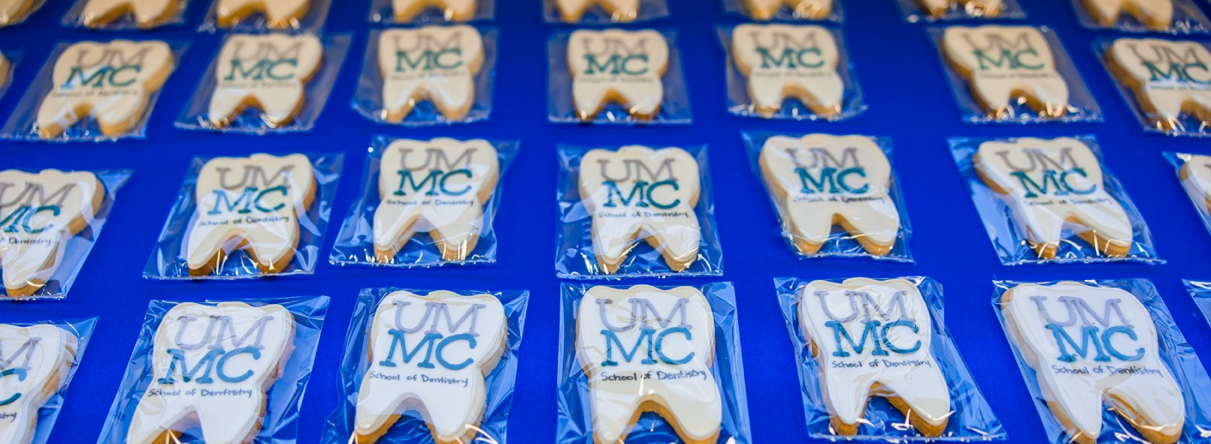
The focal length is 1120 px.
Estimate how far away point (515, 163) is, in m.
0.681
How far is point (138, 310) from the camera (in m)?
0.597
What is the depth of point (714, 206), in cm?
65.0
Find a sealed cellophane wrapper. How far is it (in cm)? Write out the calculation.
Location: (1051, 201)
Opposite edges: (952, 153), (1162, 262)
Span in the image = sqrt((1162 - 952)^2 + (262 - 153)^2) = 237 px
Actual span ≈ 13.5 cm
Distance = focal length * actual span / span in the image = 1120 * 13.5 / 237 = 63.8 cm
